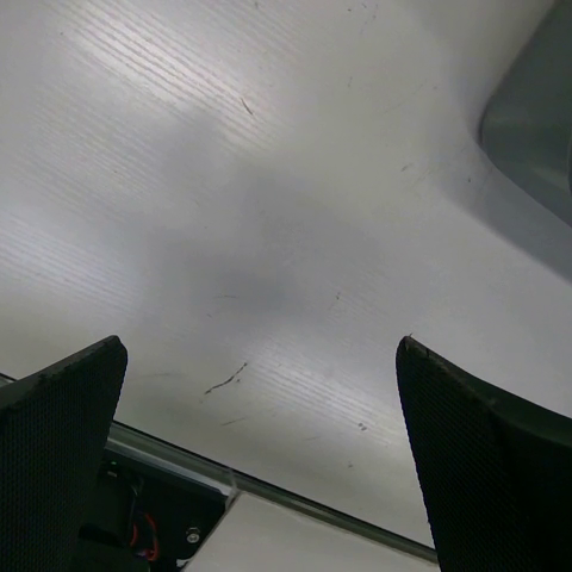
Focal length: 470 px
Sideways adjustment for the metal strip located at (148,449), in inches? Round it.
Roughly 4 in to the left.
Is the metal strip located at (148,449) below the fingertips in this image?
Yes.
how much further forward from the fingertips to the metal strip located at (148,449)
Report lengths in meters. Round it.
The metal strip located at (148,449) is 0.05 m ahead.
